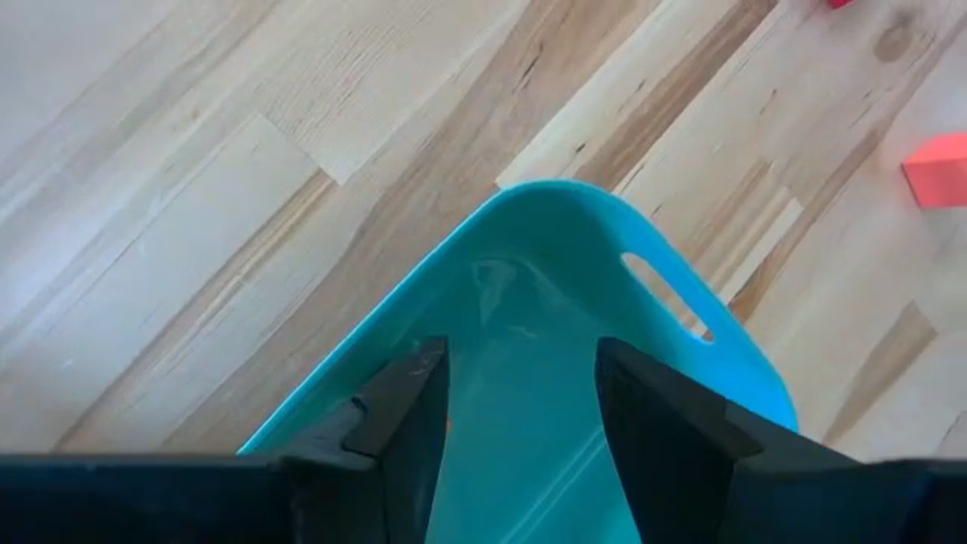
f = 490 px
[INFO] the orange block alignment move from the gripper's centerline (centimeters; positive means right and down): 23, -2
[INFO] fingertips → the teal bin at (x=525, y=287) (centimeters): 11
[INFO] the orange block approach depth from the fingertips (centimeters): 17
